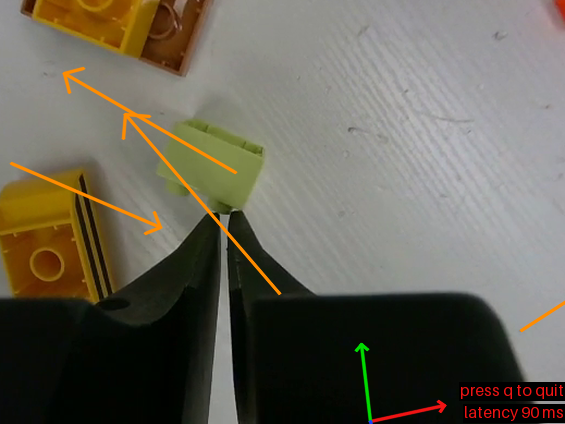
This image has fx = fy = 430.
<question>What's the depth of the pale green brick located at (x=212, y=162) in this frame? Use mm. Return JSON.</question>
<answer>{"answer_mm": 140}</answer>
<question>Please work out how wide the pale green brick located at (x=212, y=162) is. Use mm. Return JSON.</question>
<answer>{"answer_mm": 32}</answer>
